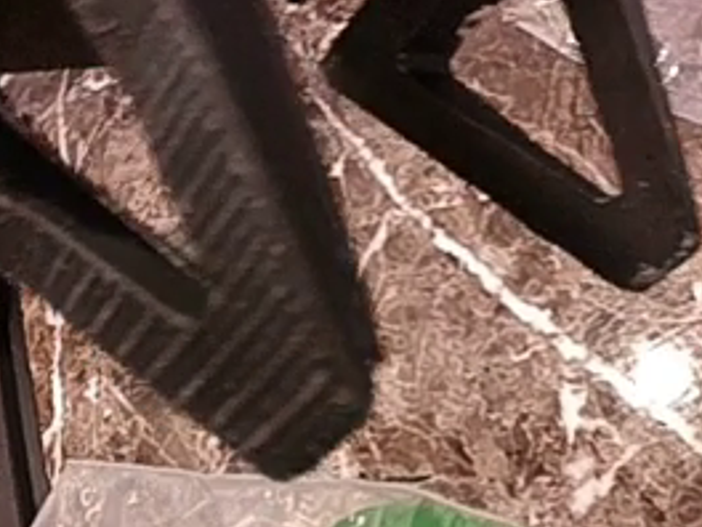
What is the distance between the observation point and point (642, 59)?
12.8cm

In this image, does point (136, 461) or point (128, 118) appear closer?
point (136, 461)

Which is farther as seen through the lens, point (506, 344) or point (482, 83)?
point (482, 83)

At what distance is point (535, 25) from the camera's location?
14.64 inches

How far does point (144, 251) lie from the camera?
80mm

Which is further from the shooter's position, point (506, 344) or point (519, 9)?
point (519, 9)

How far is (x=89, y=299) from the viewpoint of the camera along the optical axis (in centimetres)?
8.0

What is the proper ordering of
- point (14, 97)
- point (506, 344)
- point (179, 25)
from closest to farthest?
point (179, 25) → point (506, 344) → point (14, 97)

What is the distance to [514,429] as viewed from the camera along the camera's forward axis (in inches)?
11.29

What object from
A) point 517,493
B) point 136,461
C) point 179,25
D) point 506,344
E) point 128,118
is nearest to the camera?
point 179,25

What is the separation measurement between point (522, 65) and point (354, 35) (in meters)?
0.22

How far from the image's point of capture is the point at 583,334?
29.2 cm

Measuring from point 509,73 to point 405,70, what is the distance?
0.22 meters

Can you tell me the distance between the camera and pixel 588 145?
0.33 m

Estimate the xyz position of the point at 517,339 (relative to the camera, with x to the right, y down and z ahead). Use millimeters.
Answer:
(56, 25, 303)

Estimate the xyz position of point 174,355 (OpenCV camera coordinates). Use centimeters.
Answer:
(-1.5, 0.8, 7.6)

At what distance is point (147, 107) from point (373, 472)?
0.25 m

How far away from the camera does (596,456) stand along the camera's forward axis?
269 millimetres

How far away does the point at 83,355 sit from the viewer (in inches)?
15.64

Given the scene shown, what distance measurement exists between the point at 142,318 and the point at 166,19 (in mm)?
26

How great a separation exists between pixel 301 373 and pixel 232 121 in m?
0.02

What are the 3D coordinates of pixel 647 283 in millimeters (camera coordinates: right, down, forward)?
(45, 3, 134)

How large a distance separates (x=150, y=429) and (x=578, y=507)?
0.18 m
